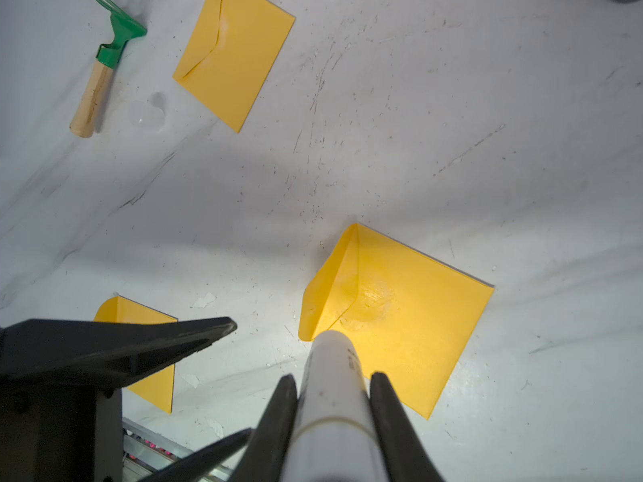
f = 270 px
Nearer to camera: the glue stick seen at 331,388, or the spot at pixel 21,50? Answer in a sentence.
The glue stick seen at 331,388 sits closer.
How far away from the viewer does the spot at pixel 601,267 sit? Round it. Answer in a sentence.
It's about 16cm away.
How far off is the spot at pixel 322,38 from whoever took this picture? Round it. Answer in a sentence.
It's about 23cm away.
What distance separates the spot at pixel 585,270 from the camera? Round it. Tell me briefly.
Close to 17cm.
